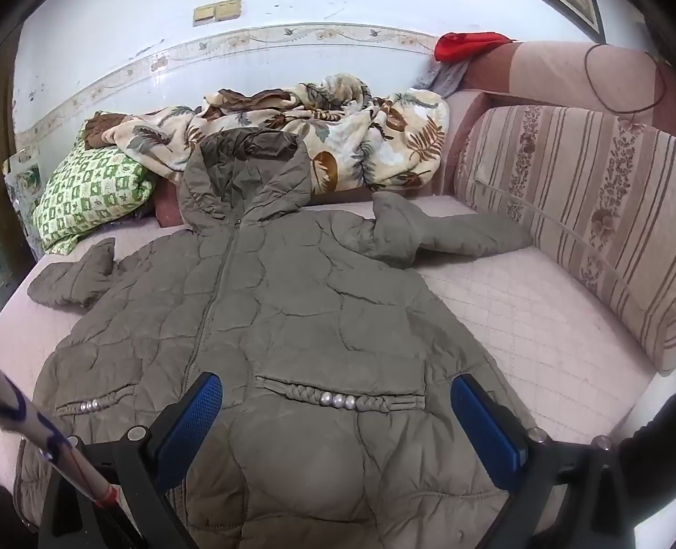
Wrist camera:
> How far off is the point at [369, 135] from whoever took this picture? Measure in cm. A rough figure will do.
67 centimetres.
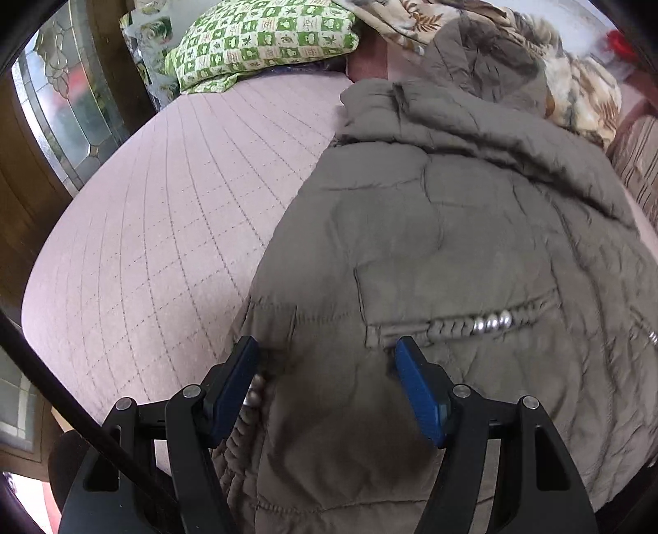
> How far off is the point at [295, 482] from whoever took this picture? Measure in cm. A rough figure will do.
9 centimetres.
